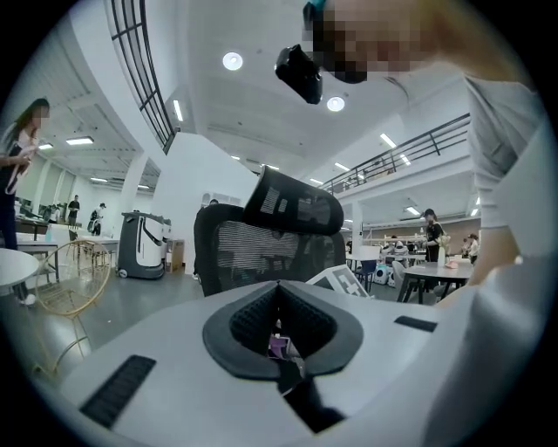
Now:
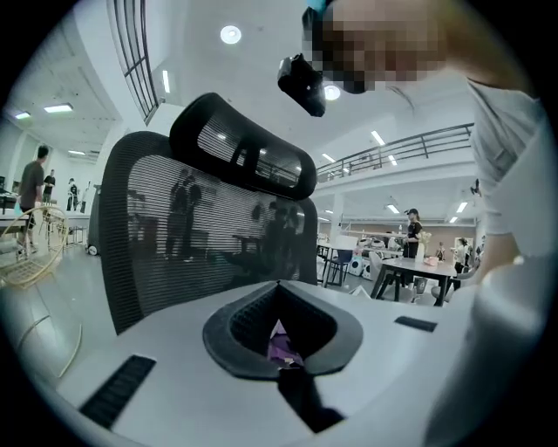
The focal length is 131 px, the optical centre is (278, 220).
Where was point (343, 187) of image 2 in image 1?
[360, 195]
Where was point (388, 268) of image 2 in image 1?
[411, 276]
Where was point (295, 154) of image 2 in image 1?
[324, 200]
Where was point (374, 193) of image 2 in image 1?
[392, 197]
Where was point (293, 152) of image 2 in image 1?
[322, 197]
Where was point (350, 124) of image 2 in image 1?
[359, 131]
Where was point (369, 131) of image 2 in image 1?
[378, 134]
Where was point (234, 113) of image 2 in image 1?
[280, 178]
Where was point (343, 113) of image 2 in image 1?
[351, 120]
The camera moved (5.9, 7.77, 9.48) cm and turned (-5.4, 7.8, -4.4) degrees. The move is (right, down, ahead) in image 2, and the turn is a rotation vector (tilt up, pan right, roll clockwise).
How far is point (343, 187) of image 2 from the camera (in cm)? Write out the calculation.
Match in image 1: (360, 195)
Lens distortion: too large to triangulate
Depth ≈ 367.1 cm
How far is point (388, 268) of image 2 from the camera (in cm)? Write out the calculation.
Match in image 1: (411, 276)
Lens distortion: too large to triangulate
Depth ≈ 77.6 cm
